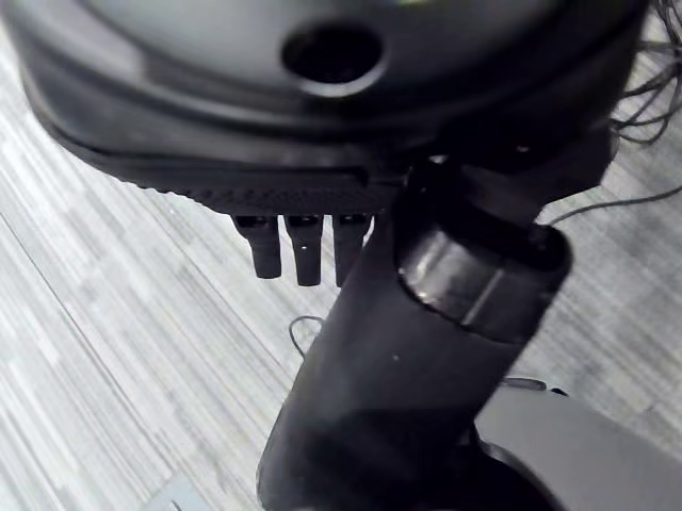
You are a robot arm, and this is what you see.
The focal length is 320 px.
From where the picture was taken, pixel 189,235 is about 71.2 cm away.
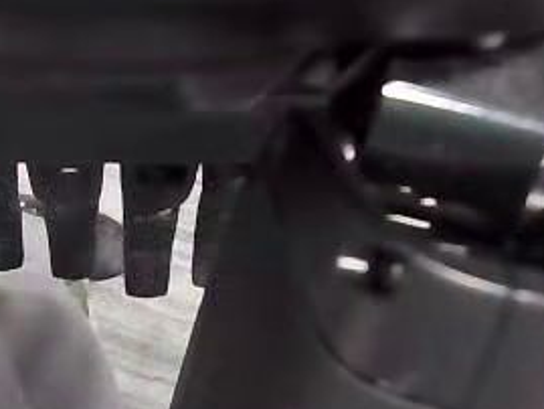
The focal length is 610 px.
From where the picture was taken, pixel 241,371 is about 6.4 cm away.
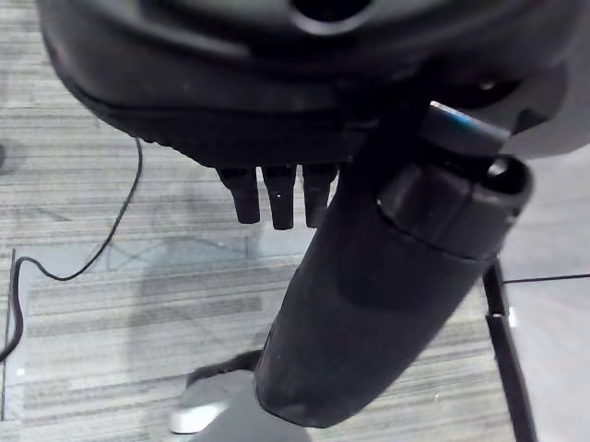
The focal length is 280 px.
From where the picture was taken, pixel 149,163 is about 64.6 cm away.
